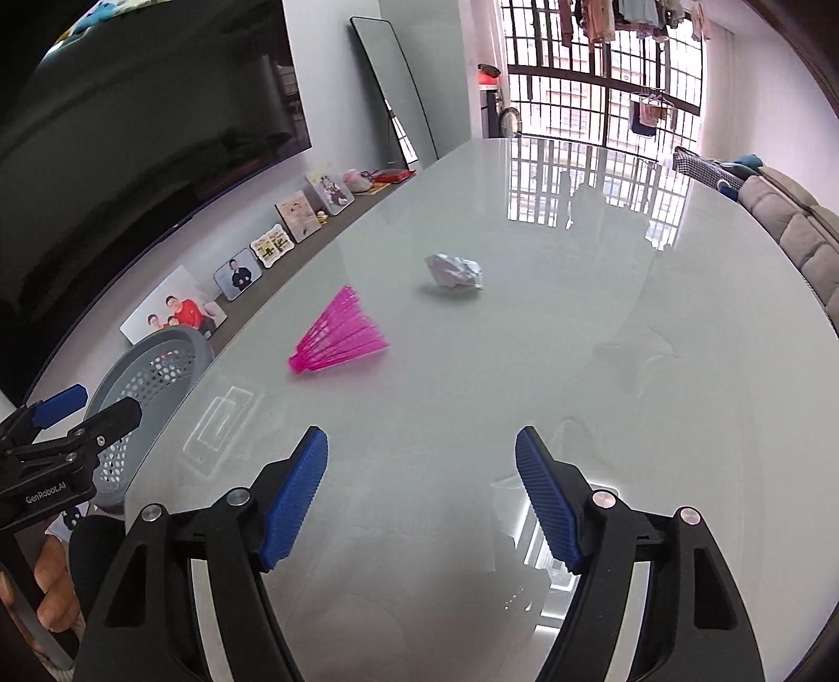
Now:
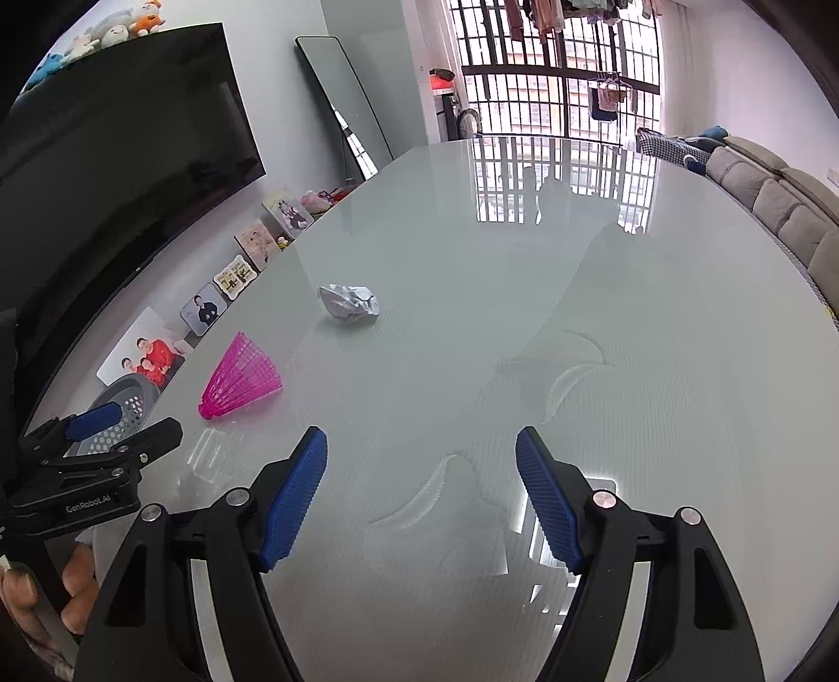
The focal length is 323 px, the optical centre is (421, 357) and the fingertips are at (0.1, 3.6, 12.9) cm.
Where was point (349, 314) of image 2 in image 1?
[456, 284]
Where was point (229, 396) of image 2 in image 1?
[336, 348]
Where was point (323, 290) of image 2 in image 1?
[437, 258]
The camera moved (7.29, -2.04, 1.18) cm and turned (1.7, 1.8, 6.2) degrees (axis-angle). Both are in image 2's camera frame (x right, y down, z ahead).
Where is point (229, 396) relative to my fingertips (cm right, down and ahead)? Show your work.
Match in image 1: (336, 348)
Lens distortion: too large to triangulate
Depth by eye ~ 20.2 cm
Right of the camera ~ -13.8 cm
Down from the camera ~ 2.8 cm
Offset = (right, down, depth) - fingertips = (-13.8, 2.8, 20.2) - (0.1, 3.6, 12.9) = (-13.9, -0.8, 7.3) cm
Between the fingers? no
